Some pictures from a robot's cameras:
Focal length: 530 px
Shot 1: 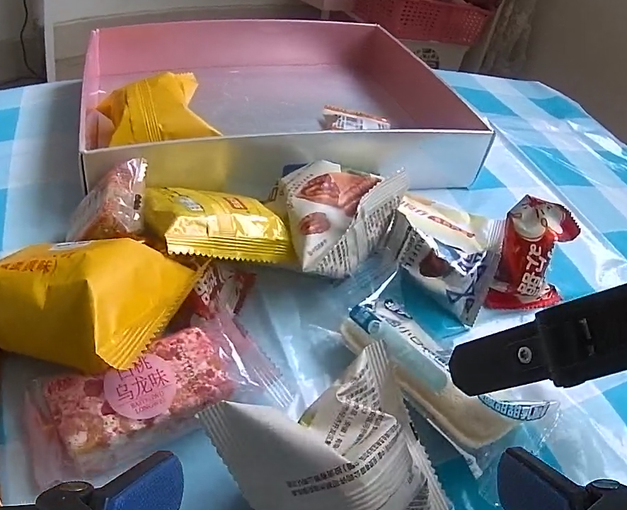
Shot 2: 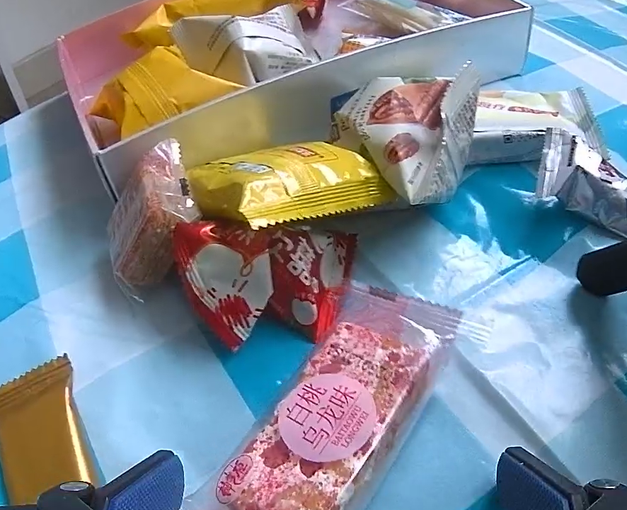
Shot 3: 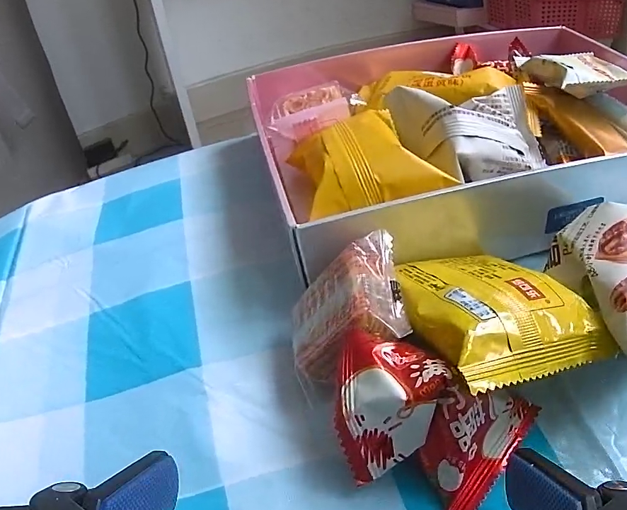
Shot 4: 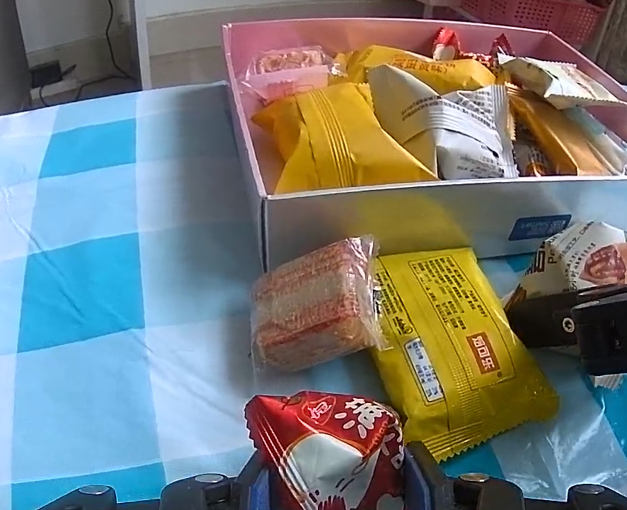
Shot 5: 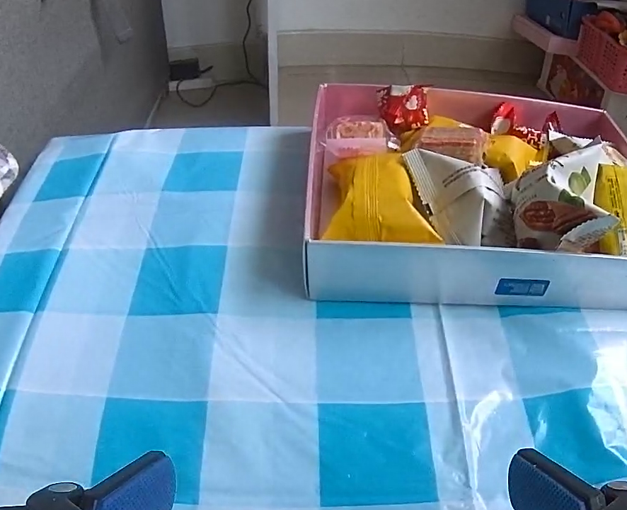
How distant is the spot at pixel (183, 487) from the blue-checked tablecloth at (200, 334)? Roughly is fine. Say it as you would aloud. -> Four inches.
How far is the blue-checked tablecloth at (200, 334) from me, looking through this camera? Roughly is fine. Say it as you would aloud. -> Eleven inches.
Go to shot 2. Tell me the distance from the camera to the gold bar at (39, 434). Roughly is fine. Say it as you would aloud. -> Six inches.
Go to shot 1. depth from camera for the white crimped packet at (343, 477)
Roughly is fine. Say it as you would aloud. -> Five inches.
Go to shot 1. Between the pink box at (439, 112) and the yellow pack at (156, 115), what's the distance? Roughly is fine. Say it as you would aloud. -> Eight inches.
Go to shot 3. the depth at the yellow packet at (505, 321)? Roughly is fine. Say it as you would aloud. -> Six inches.
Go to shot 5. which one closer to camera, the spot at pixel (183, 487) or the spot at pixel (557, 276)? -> The spot at pixel (183, 487).
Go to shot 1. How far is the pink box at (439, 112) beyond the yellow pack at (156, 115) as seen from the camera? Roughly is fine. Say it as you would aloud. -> Four inches.
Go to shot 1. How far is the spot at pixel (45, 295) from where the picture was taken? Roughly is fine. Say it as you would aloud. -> Seven inches.
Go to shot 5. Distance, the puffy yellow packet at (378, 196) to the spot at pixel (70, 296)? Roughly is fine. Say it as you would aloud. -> Eight inches.
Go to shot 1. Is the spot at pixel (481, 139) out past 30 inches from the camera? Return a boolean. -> False
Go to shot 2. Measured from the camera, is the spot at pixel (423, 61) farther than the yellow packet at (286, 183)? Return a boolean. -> True
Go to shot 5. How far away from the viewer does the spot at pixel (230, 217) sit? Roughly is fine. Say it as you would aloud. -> Fourteen inches.
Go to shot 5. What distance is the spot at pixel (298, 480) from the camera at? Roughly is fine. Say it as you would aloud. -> Nine inches.
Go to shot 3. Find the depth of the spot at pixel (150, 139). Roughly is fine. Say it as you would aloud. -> Forty-five inches.
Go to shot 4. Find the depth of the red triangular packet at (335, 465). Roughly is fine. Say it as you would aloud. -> Five inches.
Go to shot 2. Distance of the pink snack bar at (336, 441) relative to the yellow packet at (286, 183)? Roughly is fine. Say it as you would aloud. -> Three inches.
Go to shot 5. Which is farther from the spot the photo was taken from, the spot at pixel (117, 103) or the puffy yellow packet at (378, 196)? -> The spot at pixel (117, 103).
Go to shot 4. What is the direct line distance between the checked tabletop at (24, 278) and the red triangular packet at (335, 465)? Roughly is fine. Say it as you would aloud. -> Seven inches.
